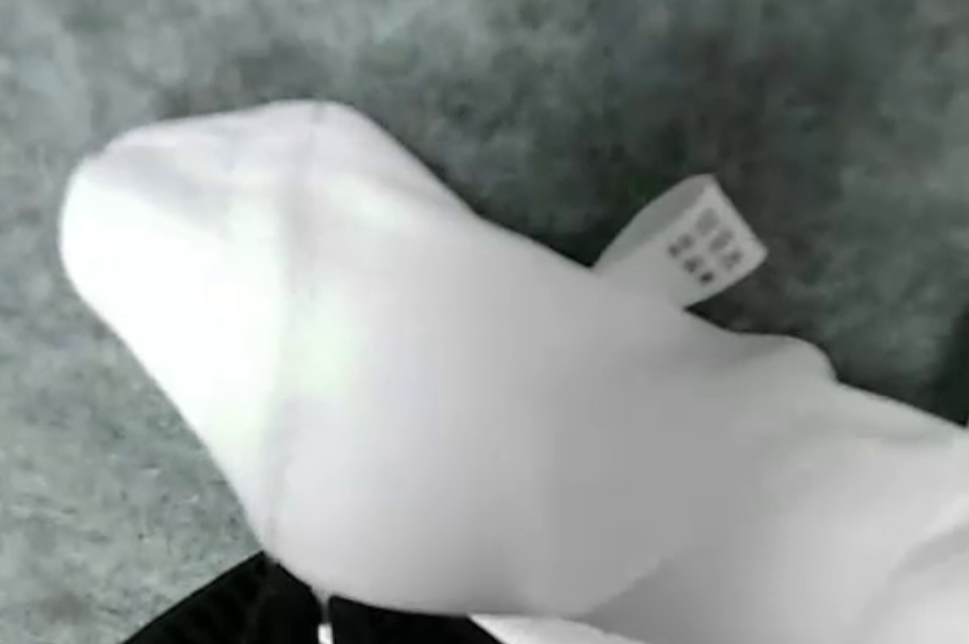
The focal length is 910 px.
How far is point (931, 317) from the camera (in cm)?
10.7
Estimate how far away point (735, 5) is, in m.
0.086
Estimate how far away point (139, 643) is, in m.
0.106
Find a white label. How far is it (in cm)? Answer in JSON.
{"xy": [689, 245], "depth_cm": 9.7}
